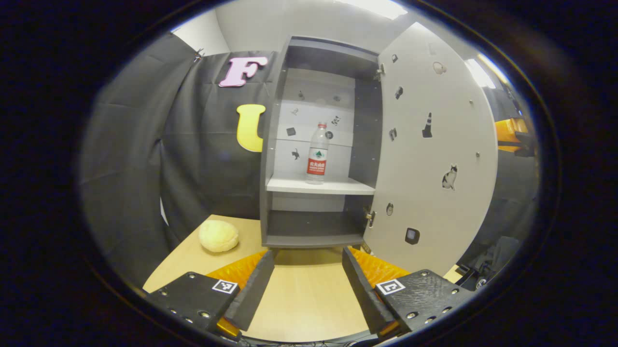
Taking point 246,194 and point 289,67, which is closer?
point 289,67

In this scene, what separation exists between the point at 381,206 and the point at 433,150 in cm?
26.3

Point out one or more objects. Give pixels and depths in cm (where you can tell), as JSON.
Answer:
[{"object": "yellow foam ball", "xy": [218, 235], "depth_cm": 49.1}, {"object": "cabinet door", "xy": [434, 159], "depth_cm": 24.7}, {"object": "wooden table", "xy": [304, 303]}, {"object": "grey cabinet", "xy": [273, 144]}, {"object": "clear bottle", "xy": [317, 154]}]

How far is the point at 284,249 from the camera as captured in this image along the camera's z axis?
2.010 ft

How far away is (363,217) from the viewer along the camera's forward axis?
21.60 inches

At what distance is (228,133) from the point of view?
0.782 meters

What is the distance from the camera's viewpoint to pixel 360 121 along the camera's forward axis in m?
0.633

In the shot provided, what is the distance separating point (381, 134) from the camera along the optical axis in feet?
1.516

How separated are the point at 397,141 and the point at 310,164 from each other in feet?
0.952

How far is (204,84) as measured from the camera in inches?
26.83

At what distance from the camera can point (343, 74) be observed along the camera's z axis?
0.641 metres

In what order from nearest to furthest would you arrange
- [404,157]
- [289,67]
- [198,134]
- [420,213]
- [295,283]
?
[420,213], [404,157], [295,283], [289,67], [198,134]

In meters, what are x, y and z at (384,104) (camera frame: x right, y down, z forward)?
(0.262, -0.280, 0.426)

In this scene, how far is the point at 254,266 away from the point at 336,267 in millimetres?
546

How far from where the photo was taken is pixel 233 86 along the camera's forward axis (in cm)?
74.8

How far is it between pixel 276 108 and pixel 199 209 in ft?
2.720

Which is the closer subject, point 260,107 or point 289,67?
point 289,67

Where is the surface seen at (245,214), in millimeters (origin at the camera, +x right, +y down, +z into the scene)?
(-386, 261, 868)
